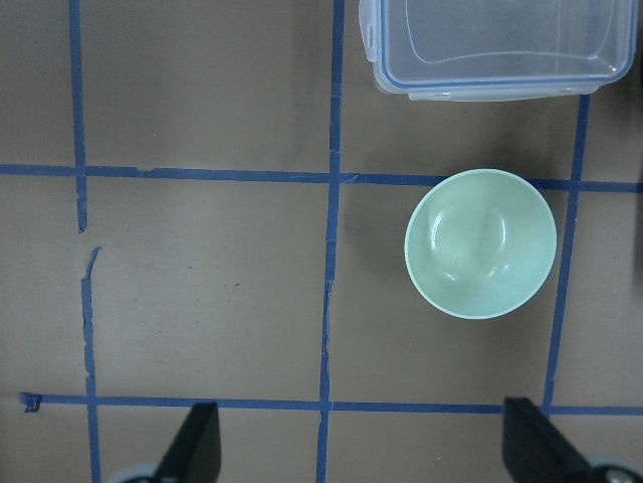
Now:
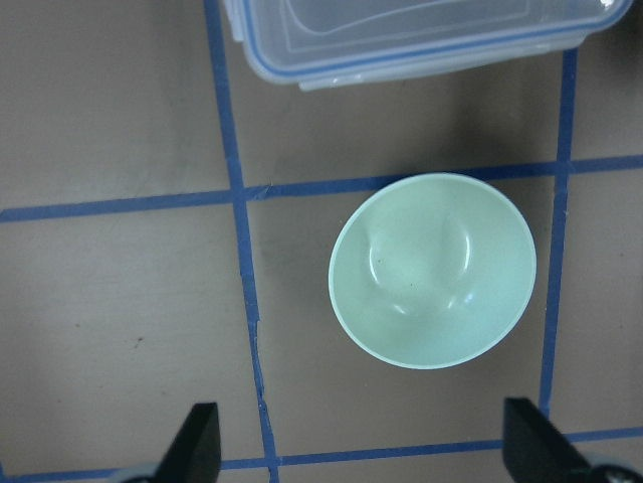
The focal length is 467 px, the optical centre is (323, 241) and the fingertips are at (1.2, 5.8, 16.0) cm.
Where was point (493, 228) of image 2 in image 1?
[525, 219]
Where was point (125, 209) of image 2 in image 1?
[247, 179]
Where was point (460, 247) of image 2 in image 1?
[497, 236]
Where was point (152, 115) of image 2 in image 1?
[281, 111]
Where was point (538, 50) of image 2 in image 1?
[566, 92]
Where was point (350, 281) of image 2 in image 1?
[415, 251]
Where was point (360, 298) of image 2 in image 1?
[419, 266]
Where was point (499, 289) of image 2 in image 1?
[526, 266]
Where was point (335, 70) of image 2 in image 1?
[434, 88]
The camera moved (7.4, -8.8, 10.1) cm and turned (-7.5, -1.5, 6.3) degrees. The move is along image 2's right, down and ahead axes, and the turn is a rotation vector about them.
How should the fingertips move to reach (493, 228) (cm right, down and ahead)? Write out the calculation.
In image 1: (525, 219)
Lens distortion: small
Without the rotation = (525, 219) rotated by (7.5, 1.5, -6.3) degrees = (536, 133)
Disparity in y = 133 − 228 = -95 px
Pixels from centre = 133 − 241 = -108 px
Depth = (focal length × move down − pixels from centre × move ahead) / disparity = (467 × (-8.8) − (-108) × 10.1) / (-95) = (-4109.6 − (-1090.8)) / (-95) = -3018.8 / (-95) = 31.8 cm
Right of the camera = (x − centre x) × depth / focal length = (493 − 323) × 31.8 / 467 = 11.6 cm
Down from the camera = (y − centre y) × depth / focal length = (228 − 241) × 31.8 / 467 = -0.9 cm
Offset = (right, down, depth) − fingertips = (11.6, -0.9, 31.8) − (1.2, 5.8, 16.0) = (10.4, -6.7, 15.8) cm
Between the fingers? no
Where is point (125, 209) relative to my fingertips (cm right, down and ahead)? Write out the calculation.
In image 1: (247, 179)
Lens distortion: small
Without the rotation = (247, 179) rotated by (7.5, 1.5, -6.3) degrees = (248, 124)
Disparity in x = 248 − 125 = 123 px
Pixels from centre = 248 − 323 = -75 px
Depth = (focal length × move right − pixels from centre × move ahead) / disparity = (467 × 7.4 − (-75) × 10.1) / 123 = (3455.8 − (-757.5)) / 123 = 4213.3 / 123 = 34.3 cm
Right of the camera = (x − centre x) × depth / focal length = (125 − 323) × 34.3 / 467 = -14.5 cm
Down from the camera = (y − centre y) × depth / focal length = (209 − 241) × 34.3 / 467 = -2.4 cm
Offset = (right, down, depth) − fingertips = (-14.5, -2.4, 34.3) − (1.2, 5.8, 16.0) = (-15.7, -8.2, 18.3) cm
Between the fingers? no
